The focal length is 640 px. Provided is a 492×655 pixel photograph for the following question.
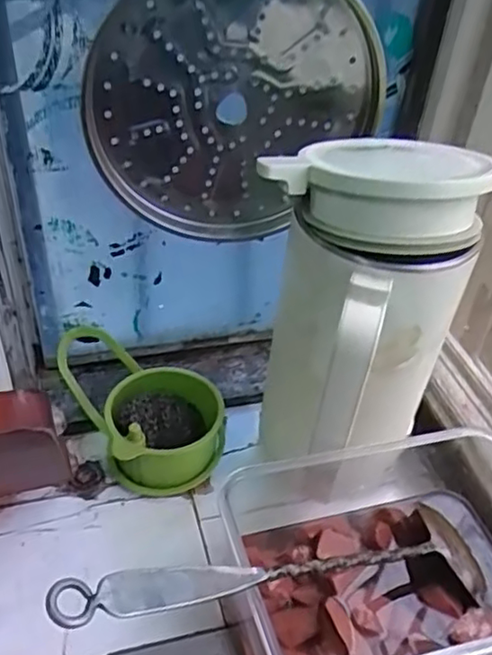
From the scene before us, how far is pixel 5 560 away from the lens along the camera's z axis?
20.19 inches

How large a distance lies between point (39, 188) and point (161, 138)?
0.110 meters

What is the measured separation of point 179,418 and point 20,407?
10.55 inches

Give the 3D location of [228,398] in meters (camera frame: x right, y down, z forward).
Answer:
(-0.017, 0.072, 0.645)

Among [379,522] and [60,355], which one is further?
[60,355]

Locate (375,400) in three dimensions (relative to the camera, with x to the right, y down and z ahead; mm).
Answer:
(99, 56, 493)

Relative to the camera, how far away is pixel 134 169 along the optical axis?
1.781 feet

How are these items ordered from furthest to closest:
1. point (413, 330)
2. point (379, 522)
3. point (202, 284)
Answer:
1. point (202, 284)
2. point (379, 522)
3. point (413, 330)

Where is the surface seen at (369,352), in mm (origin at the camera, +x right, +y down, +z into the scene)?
(81, 17, 425)

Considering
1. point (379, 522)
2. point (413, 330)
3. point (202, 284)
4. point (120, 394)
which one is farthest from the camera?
point (202, 284)

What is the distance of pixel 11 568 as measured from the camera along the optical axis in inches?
19.97

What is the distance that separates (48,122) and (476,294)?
0.454 meters

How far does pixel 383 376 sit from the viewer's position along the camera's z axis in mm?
475

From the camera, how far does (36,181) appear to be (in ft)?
1.735

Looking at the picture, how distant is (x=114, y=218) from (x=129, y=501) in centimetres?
25.2

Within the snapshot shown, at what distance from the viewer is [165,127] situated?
20.49 inches

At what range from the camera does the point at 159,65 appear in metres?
0.489

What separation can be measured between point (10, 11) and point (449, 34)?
33.2cm

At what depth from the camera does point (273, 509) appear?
56.5 cm

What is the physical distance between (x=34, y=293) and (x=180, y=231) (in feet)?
0.486

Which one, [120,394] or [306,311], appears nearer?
[306,311]

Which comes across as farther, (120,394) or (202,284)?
(202,284)

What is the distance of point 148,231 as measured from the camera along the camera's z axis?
58.4 cm
